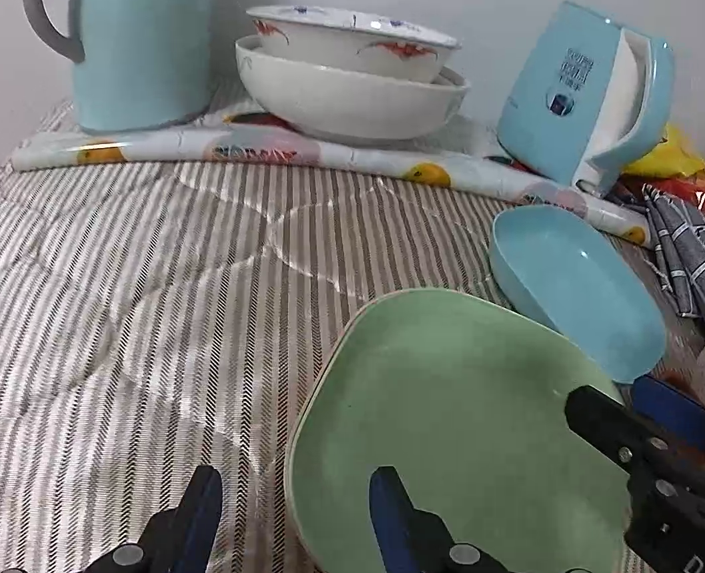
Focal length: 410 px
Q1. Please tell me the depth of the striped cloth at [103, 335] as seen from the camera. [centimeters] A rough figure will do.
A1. 18 centimeters.

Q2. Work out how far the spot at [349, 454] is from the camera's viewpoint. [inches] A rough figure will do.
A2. 6 inches.

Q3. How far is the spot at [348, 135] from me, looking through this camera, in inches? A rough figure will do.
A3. 12 inches.

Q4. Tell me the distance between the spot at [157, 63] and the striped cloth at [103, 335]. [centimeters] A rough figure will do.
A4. 23 centimeters.

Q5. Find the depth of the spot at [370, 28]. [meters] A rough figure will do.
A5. 0.37 meters.

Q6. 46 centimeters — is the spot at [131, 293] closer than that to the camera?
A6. Yep.

